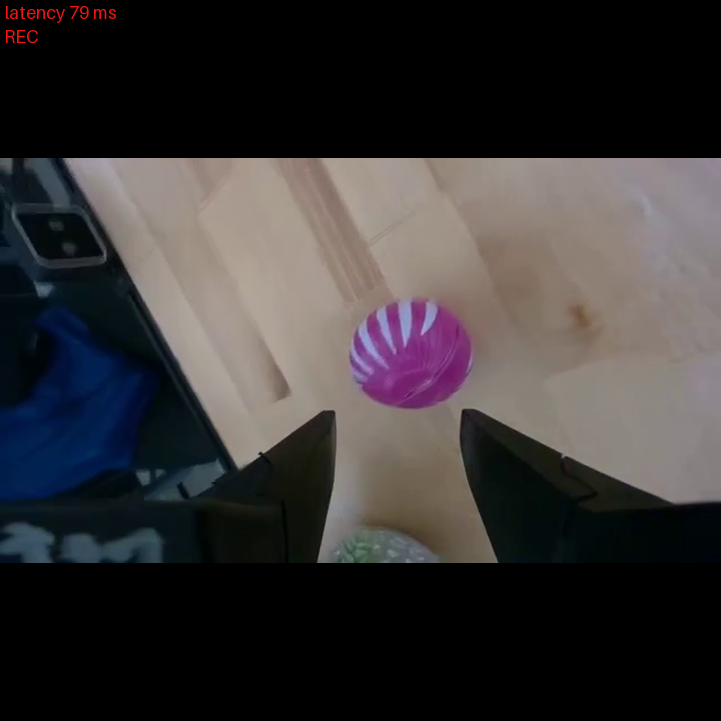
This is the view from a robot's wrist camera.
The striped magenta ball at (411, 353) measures 0.050 meters across.
